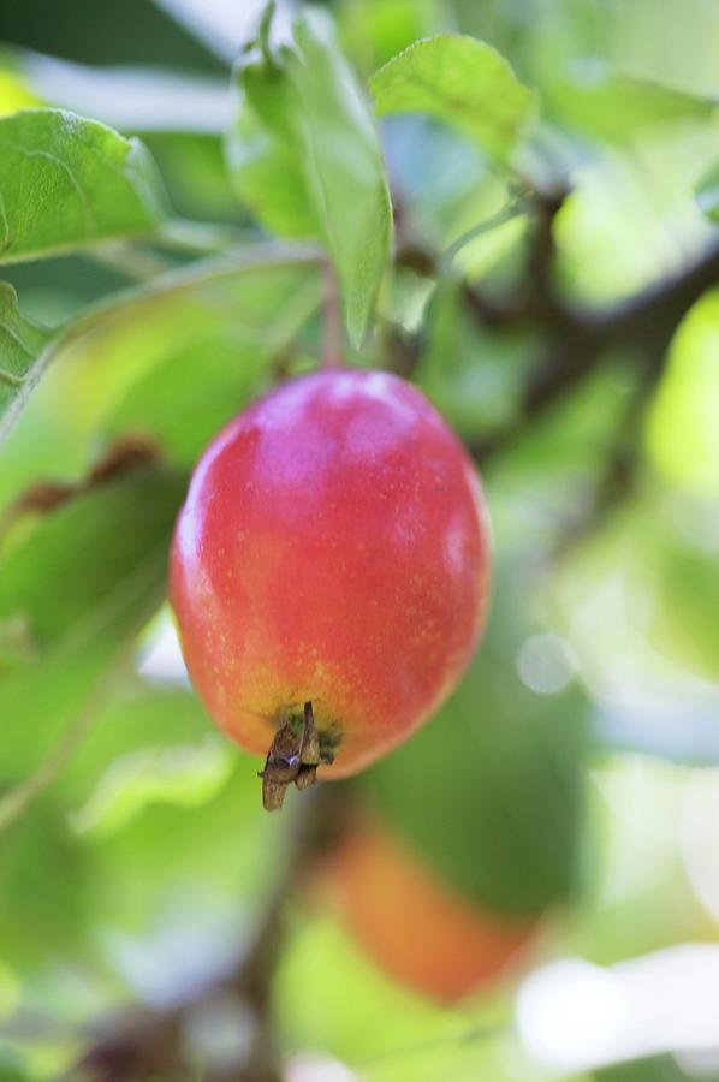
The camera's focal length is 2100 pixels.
[request] How far away from the viewer does the green leaf at (495, 779) sit? Give it in centimeters. Round it.
[reply] Looks like 28 cm.
[request] How far does the surface at (374, 530) lie from the point of view of this shot? Give it in centimeters. Round it.
[reply] Looks like 17 cm.
[request] What's the distance from my viewpoint to the ripe apple on tree at (330, 571)? Give it in centimeters. Round it.
[reply] Approximately 17 cm.
